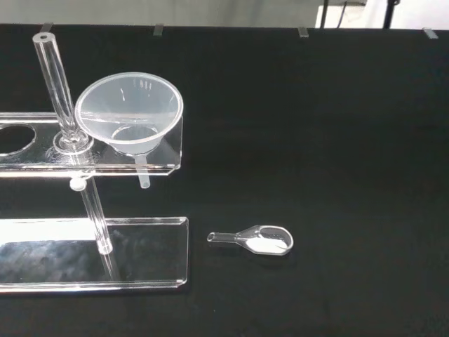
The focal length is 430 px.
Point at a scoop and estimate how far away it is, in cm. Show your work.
Position in the image: (261, 241)
Edges: (208, 236), (293, 241)
Size in the image = √((293 - 208)² + (241 - 236)²) = 85 px
Physical size ≈ 10.7 cm
Distance from the camera = focal length × physical size / size in the image = 430 × 10.7 / 85 = 54.1 cm
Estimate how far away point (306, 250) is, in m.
0.539
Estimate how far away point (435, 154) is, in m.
0.675
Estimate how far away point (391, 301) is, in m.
0.495
